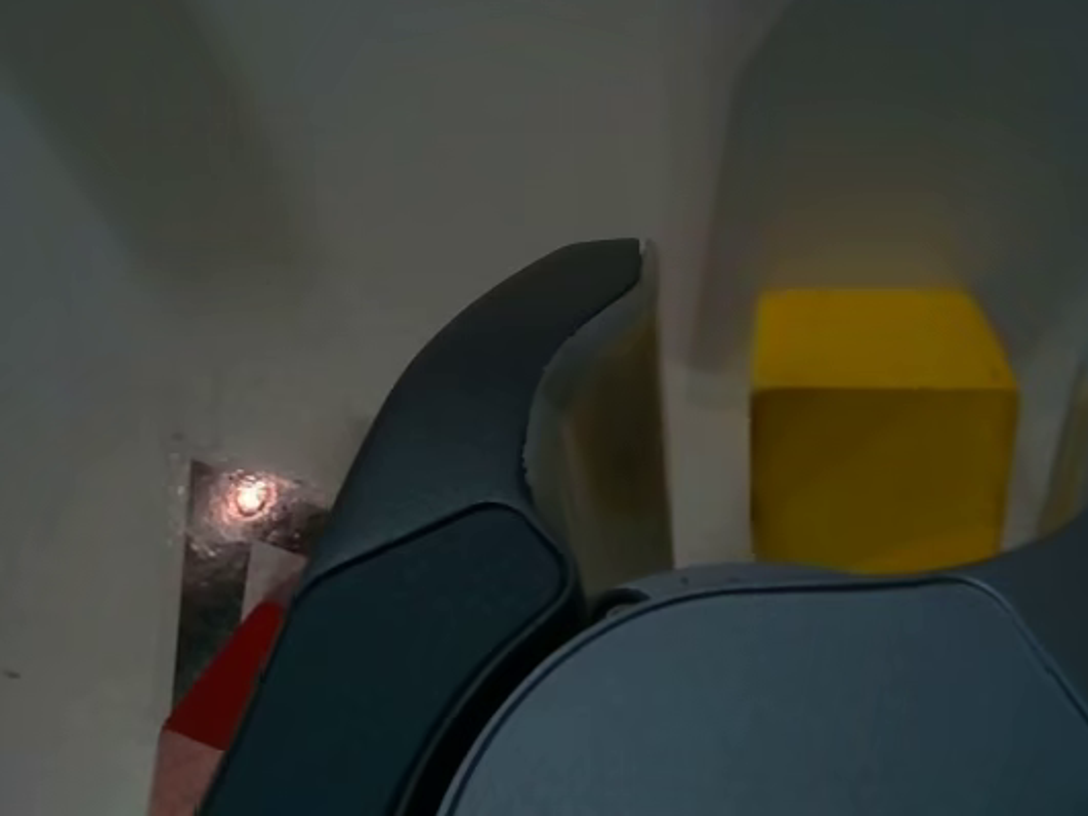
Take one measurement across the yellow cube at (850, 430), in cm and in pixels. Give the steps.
Actual span ≈ 4.0 cm
Opposite edges: (750, 430), (1015, 430)
Apparent span = 1015 - 750 = 265 px
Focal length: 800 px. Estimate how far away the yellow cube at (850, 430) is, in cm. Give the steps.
Depth = focal length · actual span / apparent span = 800 · 4.0 / 265 = 12.1 cm
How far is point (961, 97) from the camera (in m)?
0.137
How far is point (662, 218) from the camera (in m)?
0.154
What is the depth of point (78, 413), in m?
0.199
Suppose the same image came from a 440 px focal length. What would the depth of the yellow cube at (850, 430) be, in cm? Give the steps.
Depth = focal length · actual span / apparent span = 440 · 4.0 / 265 = 6.6 cm
